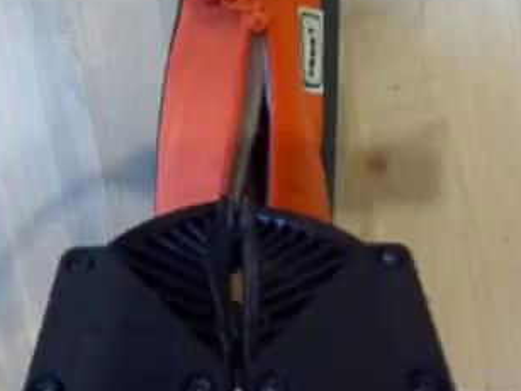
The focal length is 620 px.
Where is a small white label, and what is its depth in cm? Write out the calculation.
Location: (309, 14)
Endpoints: (311, 9), (311, 92)
Apparent span = 92 − 9 = 83 px
True span ≈ 3.8 cm
Distance = focal length × true span / apparent span = 620 × 3.8 / 83 = 28.4 cm
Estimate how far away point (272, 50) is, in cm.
25.0
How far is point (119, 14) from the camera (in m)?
0.322
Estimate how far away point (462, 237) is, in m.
0.333
